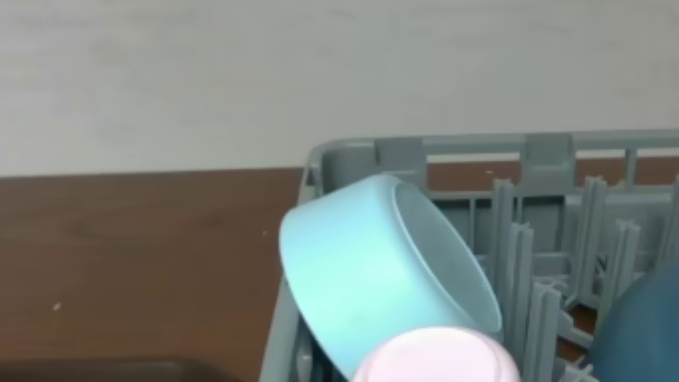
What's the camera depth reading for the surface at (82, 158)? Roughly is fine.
roughly 63 cm

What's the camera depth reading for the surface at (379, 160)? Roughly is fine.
roughly 41 cm

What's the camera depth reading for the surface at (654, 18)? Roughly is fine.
roughly 55 cm

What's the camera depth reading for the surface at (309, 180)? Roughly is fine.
roughly 37 cm

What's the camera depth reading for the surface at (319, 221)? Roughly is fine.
roughly 27 cm

